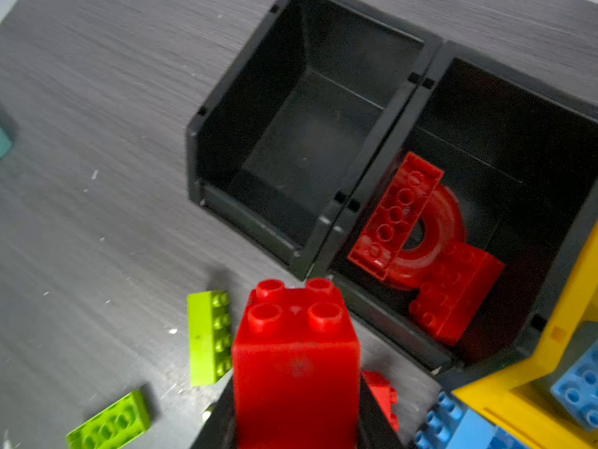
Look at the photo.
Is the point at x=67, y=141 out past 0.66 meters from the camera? No.
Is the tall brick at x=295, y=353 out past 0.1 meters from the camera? No.
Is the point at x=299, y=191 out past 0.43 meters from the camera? No.
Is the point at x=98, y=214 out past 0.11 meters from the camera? Yes.
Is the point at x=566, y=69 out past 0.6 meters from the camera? No.
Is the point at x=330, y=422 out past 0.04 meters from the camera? Yes.
